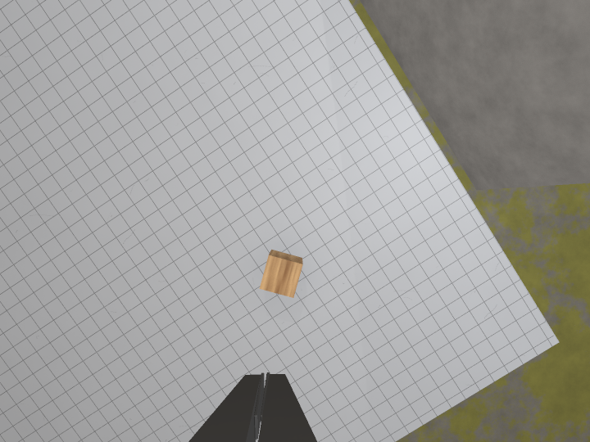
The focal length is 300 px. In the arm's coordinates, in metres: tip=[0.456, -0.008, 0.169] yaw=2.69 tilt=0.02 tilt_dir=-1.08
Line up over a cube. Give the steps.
Cube: pixel (282, 273)
Going straight down, the gripper lands at: (283, 273)
Error right in the picture ≈ -0.002 m
Error up in the picture ≈ -0.001 m
Picture right, in the arm's axes = (cos(yaw), sin(yaw)) = (cos(2.69), sin(2.69)) = (-0.900, 0.436)
Picture up, in the arm's axes = (-sin(yaw), cos(yaw)) = (-0.436, -0.900)
Move = error right × picture right + error up × picture up = -0.002 × (-0.900, 0.436) + (-0.001) × (-0.436, -0.900) = (0.002, 0.000) m
Target = tip + move = (0.456, -0.008) + (0.002, 0.000) = (0.458, -0.008) m
Length of the move = √(0.002² + 0.000²) = 0.002 m
Lined up to begin with (within 0.02 m)? 0.002 < 0.02, so yes
